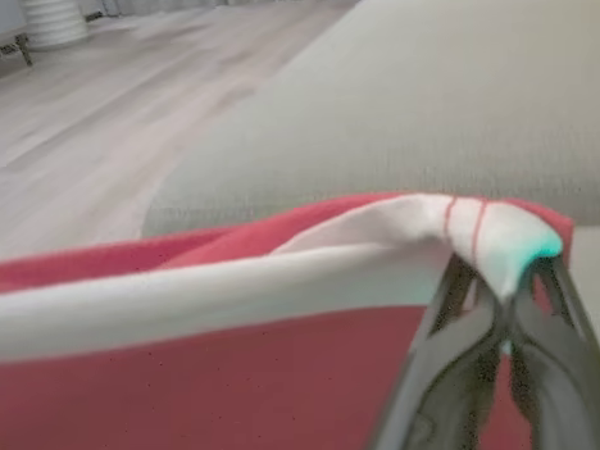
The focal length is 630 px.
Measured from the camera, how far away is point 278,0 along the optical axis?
3.641 m

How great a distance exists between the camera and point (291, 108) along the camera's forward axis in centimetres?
70.5

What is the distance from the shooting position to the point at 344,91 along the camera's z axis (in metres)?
0.703

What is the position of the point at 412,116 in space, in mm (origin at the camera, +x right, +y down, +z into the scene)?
(105, -105, 608)

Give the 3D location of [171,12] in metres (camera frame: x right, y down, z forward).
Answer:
(-0.692, -1.190, 3.826)

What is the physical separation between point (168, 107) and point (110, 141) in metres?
0.266

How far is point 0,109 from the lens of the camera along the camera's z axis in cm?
248.6

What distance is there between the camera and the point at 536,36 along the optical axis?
77.7cm

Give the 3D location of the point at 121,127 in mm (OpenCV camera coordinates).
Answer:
(-491, -284, 2033)

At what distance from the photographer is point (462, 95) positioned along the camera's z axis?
0.625 m

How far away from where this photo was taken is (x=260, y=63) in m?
2.432

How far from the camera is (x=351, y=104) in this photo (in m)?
0.663

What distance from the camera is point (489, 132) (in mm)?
553
